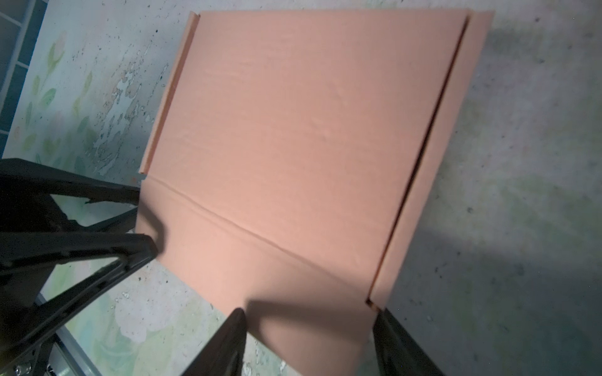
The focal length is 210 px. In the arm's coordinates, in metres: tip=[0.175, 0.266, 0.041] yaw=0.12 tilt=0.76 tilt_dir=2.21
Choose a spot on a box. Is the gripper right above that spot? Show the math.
Box: pixel (310, 107)
Going straight down, the gripper lands at: (304, 318)
Error right in the picture ≈ 0.011 m
Error up in the picture ≈ 0.084 m
Picture right, in the arm's axes = (cos(yaw), sin(yaw)) = (cos(0.12), sin(0.12)) = (0.993, 0.120)
Picture up, in the arm's axes = (-sin(yaw), cos(yaw)) = (-0.120, 0.993)
Move = error right * picture right + error up * picture up = 0.011 * (0.993, 0.120) + 0.084 * (-0.120, 0.993) = (0.001, 0.085) m
New position = tip + move = (0.175, 0.266) + (0.001, 0.085) = (0.176, 0.351) m
Length of the move = sqrt(0.001^2 + 0.085^2) = 0.085 m
Lined up (within 0.02 m)? 0.085 >= 0.02, so no
